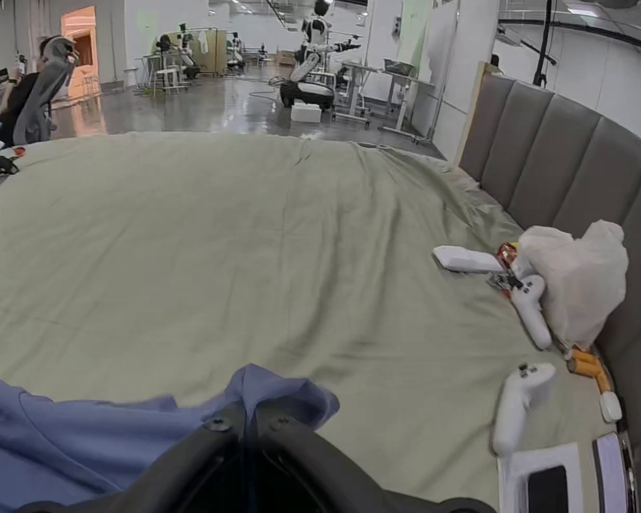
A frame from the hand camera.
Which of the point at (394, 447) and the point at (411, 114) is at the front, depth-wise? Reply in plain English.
Going with the point at (394, 447).
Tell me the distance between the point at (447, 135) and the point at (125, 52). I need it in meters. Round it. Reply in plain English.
I get 6.2 meters.
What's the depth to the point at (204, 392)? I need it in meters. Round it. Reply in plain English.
The point at (204, 392) sits about 0.2 meters away.
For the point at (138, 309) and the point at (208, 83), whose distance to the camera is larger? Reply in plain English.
The point at (208, 83) lies farther out.
